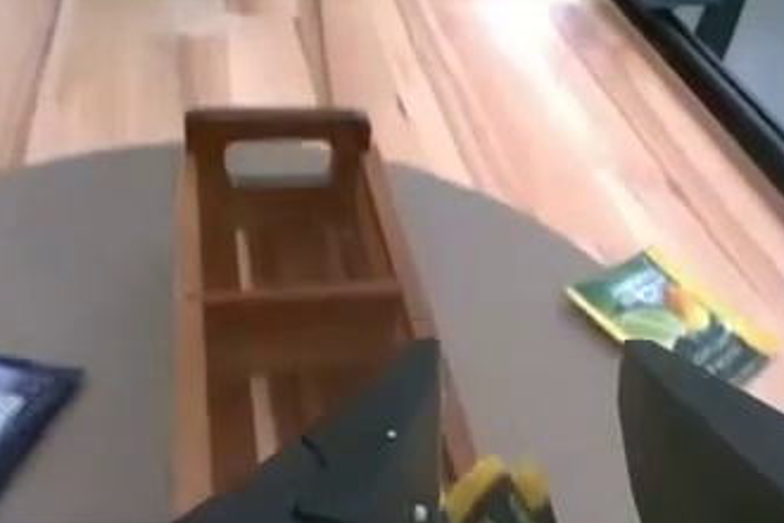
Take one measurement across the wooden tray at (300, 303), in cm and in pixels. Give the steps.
Real span ≈ 7.7 cm
Opposite edges: (176, 310), (426, 310)
Span in the image = 426 - 176 = 250 px
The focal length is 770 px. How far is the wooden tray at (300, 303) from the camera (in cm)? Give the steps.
Depth = focal length × real span / span in the image = 770 × 7.7 / 250 = 23.7 cm
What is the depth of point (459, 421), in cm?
22.2
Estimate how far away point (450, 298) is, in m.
0.327
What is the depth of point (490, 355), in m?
0.307
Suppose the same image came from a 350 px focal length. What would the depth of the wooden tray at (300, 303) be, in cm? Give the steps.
Depth = focal length × real span / span in the image = 350 × 7.7 / 250 = 10.8 cm
